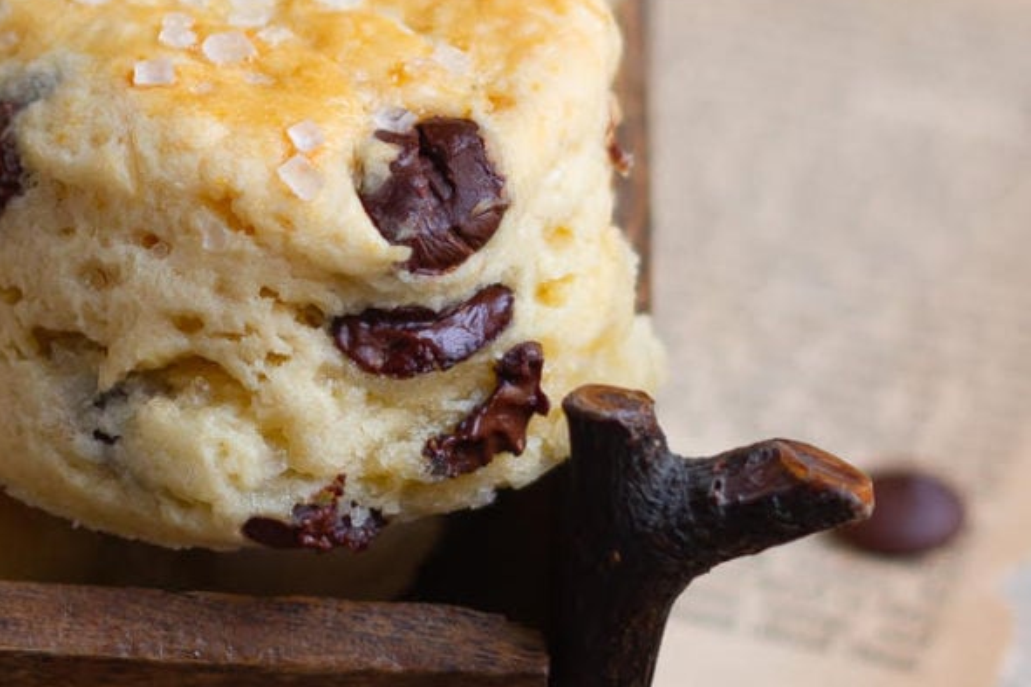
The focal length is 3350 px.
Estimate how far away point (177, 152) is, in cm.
24.8
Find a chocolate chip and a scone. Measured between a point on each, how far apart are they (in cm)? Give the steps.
Chocolate chip: pixel (423, 333), depth: about 25.0 cm
Scone: pixel (276, 227), depth: about 24.6 cm
Offset across the image: about 1.3 cm
Depth offset = 25.0 - 24.6 = 0.4 cm
Total distance = sqrt(offset across the image^2 + depth offset^2) = sqrt(1.3^2 + 0.4^2) = 1.4 cm
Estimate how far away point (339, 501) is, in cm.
25.4
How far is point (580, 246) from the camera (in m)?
0.259
